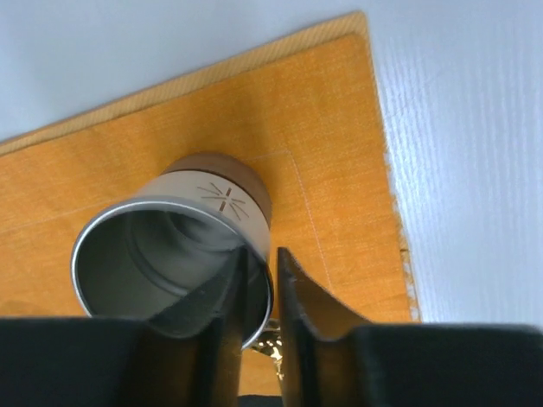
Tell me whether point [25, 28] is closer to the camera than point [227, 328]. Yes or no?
No.
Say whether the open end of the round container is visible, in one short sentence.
Yes, the open end of the container is visible.
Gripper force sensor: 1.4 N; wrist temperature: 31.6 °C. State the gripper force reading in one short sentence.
The gripper force reading is 1.4 N.
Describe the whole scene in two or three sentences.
A cup with a metallic rim, a pale side and a brown base is on an orange rectangular surface, seen from above. Around the orange surface is a pale, whitish tabletop. Dark gripper fingers reach in from the bottom of the view, close to the cup's rim.
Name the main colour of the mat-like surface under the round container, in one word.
Orange
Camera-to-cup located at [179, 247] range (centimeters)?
About 19.4 centimeters.
